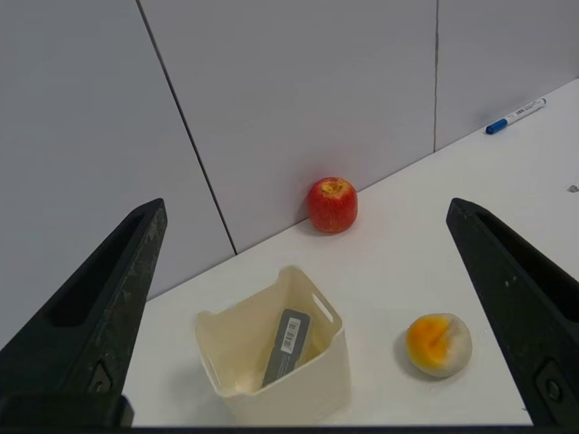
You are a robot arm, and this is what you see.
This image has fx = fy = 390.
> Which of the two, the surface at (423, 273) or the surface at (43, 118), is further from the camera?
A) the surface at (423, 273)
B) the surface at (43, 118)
A)
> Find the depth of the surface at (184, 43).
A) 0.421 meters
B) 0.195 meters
A)
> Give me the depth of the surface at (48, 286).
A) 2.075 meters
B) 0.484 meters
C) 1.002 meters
B)
